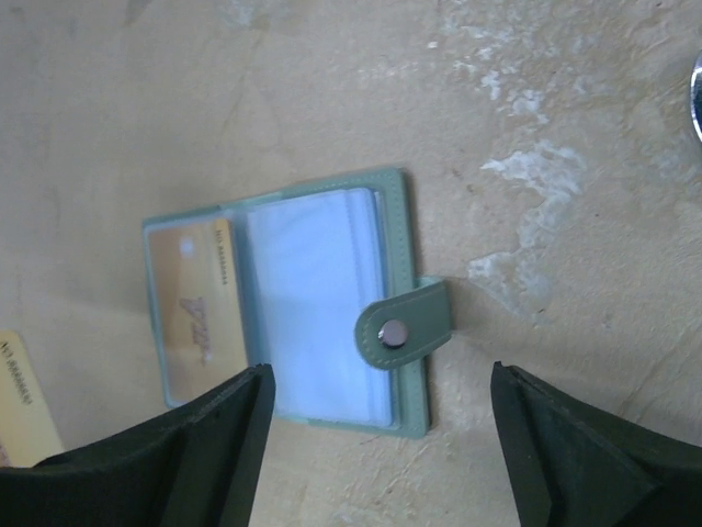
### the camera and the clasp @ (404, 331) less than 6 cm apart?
No.

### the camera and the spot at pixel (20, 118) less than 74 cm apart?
Yes.

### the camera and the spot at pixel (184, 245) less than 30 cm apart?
Yes.

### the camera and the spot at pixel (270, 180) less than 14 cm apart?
No.

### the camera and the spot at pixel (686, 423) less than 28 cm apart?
Yes.

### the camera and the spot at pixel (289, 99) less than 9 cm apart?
No.

